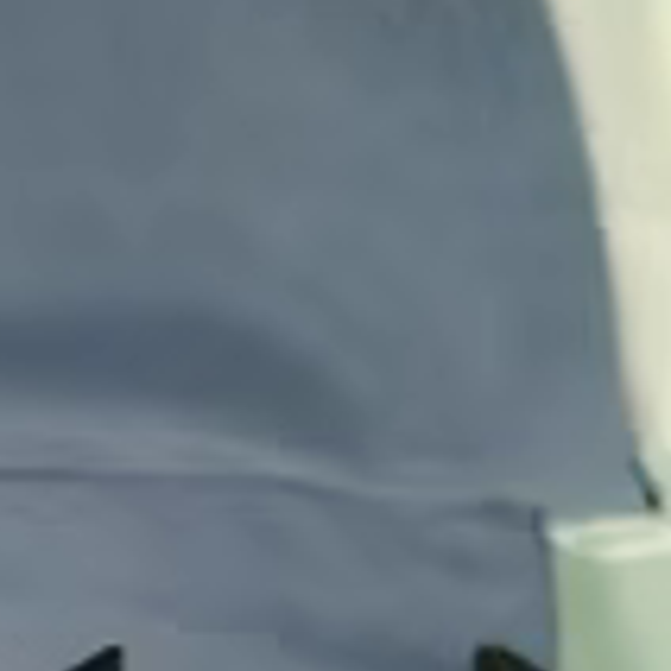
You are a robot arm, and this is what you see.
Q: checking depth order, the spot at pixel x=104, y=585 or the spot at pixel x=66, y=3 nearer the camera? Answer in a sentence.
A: The spot at pixel x=66, y=3 is closest.
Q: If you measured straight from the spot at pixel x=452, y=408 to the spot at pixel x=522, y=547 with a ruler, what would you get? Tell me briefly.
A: Looks like 3.2 cm.
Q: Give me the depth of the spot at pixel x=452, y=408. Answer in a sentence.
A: It's 25.6 cm away.
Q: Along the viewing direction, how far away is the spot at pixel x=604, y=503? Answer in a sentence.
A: It's 25.3 cm away.
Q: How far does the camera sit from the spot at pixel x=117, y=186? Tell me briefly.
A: 26.2 cm or so.
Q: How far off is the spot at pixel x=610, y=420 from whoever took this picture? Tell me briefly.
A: Maybe 24.3 cm.
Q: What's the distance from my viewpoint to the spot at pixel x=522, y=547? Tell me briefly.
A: Maybe 26.8 cm.
